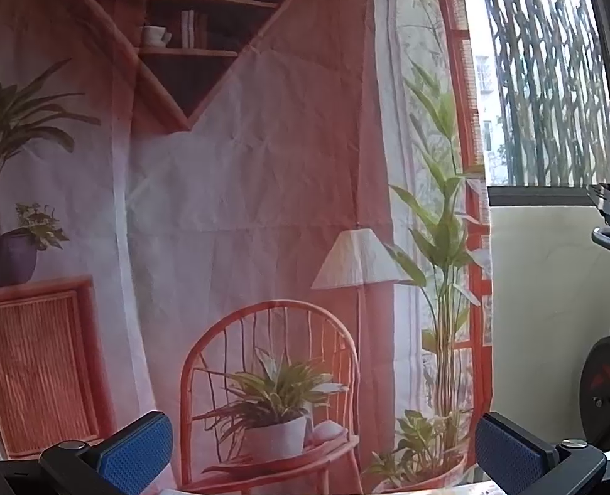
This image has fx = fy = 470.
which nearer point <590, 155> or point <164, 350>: point <164, 350>
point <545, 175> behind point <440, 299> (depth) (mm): 545
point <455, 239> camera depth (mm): 1147
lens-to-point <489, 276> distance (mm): 1226
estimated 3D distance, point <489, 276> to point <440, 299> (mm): 214
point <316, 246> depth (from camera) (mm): 930
